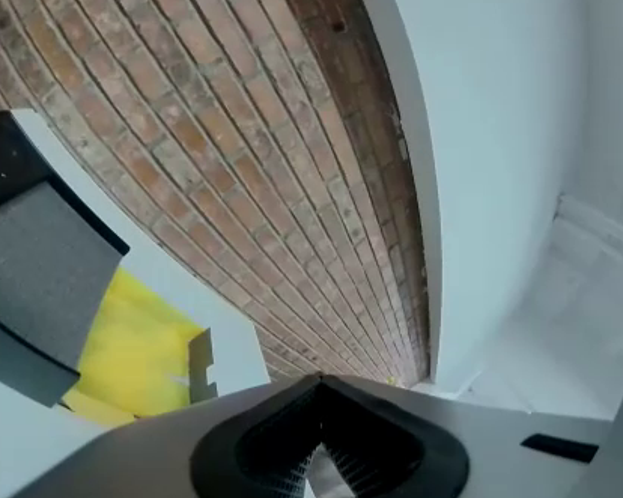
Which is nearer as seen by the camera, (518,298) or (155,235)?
(155,235)

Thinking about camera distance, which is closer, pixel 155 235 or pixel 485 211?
pixel 155 235

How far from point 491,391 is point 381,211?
11.263 ft

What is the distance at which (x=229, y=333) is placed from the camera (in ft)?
1.677

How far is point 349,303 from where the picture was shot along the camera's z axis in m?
0.854

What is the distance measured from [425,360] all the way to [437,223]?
1668 millimetres

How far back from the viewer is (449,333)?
1.204 metres

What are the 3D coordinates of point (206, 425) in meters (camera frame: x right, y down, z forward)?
(-0.035, 0.058, 0.059)

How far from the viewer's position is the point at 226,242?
0.538m

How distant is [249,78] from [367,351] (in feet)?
4.105

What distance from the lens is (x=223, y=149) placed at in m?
0.437

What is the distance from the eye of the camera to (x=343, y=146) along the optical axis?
539 mm

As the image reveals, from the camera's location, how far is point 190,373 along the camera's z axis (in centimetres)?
29.7

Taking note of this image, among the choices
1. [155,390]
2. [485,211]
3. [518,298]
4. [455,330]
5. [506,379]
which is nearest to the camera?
[155,390]

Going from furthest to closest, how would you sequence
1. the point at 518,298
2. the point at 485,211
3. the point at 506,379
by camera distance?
the point at 506,379 > the point at 518,298 > the point at 485,211

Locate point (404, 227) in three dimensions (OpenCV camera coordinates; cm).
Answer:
(32.6, -7.8, 76.7)

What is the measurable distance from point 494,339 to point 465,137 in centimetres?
301.0

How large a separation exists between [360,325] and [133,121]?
3.389ft

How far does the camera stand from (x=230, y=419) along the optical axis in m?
0.063

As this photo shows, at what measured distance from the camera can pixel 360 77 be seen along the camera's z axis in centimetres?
46.5

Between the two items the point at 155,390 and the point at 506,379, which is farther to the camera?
the point at 506,379

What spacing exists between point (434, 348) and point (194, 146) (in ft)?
5.691

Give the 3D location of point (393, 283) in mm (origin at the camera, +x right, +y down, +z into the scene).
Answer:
(347, 144, 914)
